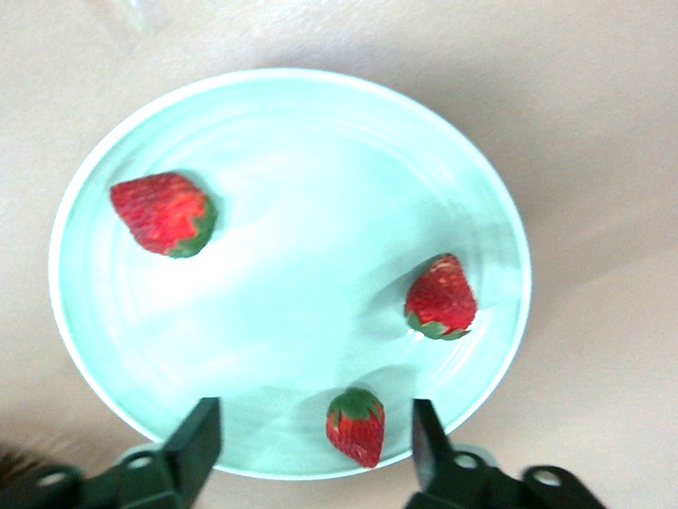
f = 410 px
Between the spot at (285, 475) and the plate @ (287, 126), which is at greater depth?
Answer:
the spot at (285, 475)
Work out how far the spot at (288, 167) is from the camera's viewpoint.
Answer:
about 167 millimetres
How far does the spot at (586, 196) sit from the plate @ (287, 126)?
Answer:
about 136 millimetres
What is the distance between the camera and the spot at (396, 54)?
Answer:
about 155 millimetres
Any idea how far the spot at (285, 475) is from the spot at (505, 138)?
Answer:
about 196 millimetres
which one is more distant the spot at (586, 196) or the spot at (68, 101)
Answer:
the spot at (586, 196)
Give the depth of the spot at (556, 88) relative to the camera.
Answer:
about 163 millimetres
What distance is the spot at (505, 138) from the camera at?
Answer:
about 171 millimetres
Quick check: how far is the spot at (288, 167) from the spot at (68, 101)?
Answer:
about 88 millimetres
